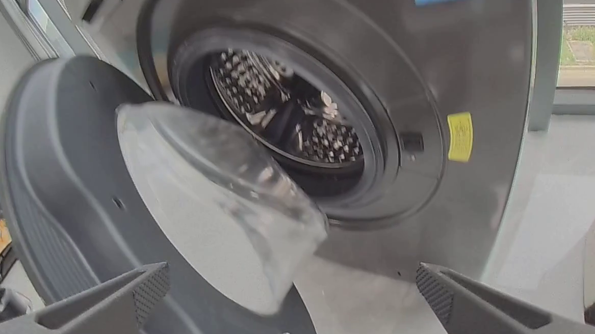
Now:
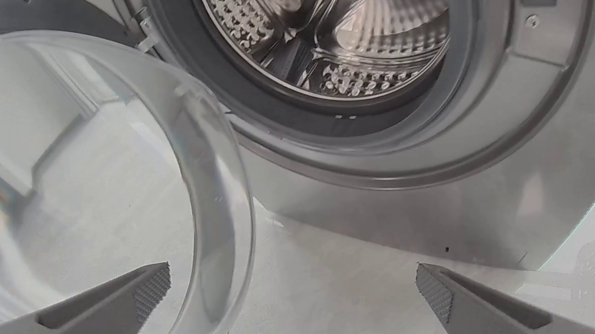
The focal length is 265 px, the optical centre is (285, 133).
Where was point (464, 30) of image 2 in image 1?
[370, 157]
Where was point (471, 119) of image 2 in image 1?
[388, 197]
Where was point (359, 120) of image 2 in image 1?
[320, 182]
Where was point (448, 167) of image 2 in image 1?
[381, 220]
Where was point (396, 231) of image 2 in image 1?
[360, 257]
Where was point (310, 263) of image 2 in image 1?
[297, 279]
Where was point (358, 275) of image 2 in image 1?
[334, 290]
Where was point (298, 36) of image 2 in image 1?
[292, 94]
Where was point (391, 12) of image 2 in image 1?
hidden
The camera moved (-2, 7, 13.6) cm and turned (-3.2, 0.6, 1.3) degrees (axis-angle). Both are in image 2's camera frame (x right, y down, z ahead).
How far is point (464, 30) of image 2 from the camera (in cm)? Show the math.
Same point in image 1: (370, 157)
Lens distortion: too large to triangulate
Depth ~ 13.7 cm
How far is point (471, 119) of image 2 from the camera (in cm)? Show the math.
Same point in image 1: (388, 197)
Lens distortion: too large to triangulate
Depth ~ 18.0 cm
